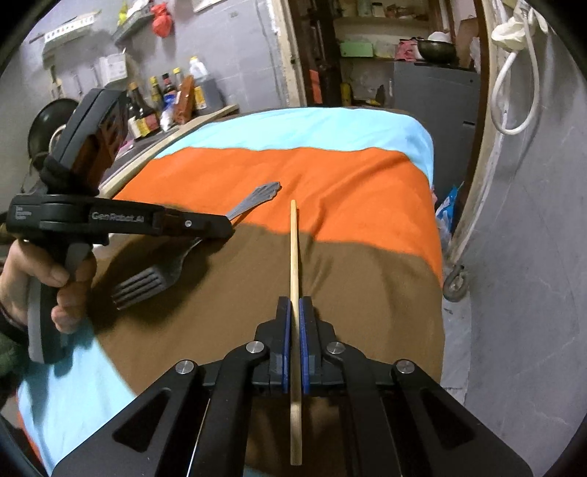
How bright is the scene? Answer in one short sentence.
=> The scene is well lit and easy to make out.
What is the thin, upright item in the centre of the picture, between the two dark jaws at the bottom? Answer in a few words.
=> A thin wooden stick
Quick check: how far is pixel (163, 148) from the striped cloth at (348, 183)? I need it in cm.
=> 54.4 cm
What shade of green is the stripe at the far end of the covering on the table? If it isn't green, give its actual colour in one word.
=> Blue
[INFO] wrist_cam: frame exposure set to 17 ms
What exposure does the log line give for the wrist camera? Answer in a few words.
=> 17 ms
